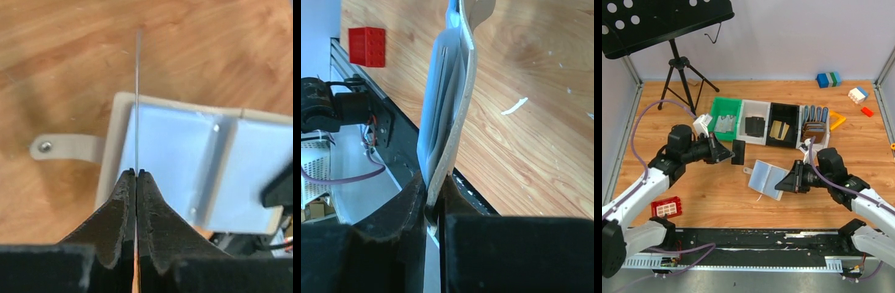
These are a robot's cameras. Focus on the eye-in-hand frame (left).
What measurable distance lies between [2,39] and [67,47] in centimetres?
5.9

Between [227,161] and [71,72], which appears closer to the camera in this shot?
[227,161]

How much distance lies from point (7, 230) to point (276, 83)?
49.2 centimetres

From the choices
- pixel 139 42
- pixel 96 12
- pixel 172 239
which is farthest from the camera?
pixel 139 42

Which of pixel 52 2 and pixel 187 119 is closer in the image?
pixel 187 119

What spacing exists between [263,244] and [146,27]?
0.346 metres

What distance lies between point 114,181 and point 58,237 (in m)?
0.082

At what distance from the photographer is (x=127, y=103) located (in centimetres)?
24.5

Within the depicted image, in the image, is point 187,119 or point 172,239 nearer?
point 172,239

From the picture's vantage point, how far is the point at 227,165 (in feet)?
0.899

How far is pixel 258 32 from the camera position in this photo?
0.571 metres

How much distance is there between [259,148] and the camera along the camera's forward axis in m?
0.275

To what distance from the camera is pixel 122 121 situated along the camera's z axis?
9.80 inches

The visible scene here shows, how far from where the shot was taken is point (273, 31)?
0.611 m

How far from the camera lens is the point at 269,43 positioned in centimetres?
59.4

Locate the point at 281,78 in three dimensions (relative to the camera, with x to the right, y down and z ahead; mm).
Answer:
(231, -117, 620)

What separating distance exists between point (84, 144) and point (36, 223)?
7.9 centimetres

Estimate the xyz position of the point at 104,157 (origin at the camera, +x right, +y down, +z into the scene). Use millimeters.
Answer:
(-31, 7, 261)

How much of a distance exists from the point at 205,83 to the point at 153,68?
9.5cm

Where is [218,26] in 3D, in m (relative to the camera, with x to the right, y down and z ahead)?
(0.097, -0.164, 0.491)

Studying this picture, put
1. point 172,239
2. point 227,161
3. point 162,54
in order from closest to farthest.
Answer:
point 172,239 → point 227,161 → point 162,54

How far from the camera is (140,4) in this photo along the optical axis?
1.267 ft

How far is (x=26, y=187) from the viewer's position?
285 mm
